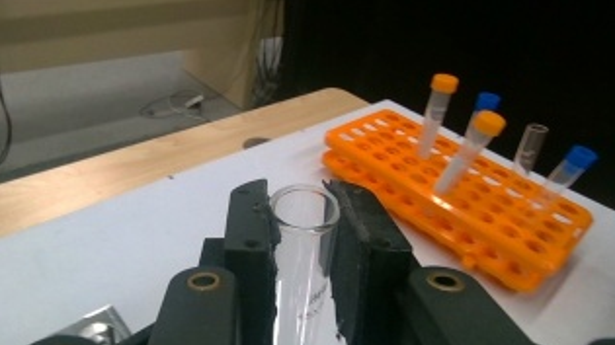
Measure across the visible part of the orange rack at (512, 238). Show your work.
True span: about 24.1 cm
Edge pixels: (326, 133), (565, 258)
Span in the image = sqrt((565 - 326)^2 + (258 - 133)^2) = 270 px
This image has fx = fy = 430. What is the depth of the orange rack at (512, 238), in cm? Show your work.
Distance from the camera = focal length * true span / span in the image = 430 * 24.1 / 270 = 38.4 cm
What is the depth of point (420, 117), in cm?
61.8
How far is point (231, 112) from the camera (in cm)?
199.7
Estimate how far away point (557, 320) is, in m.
0.352
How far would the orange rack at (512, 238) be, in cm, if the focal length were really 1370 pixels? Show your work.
Distance from the camera = focal length * true span / span in the image = 1370 * 24.1 / 270 = 122.3 cm
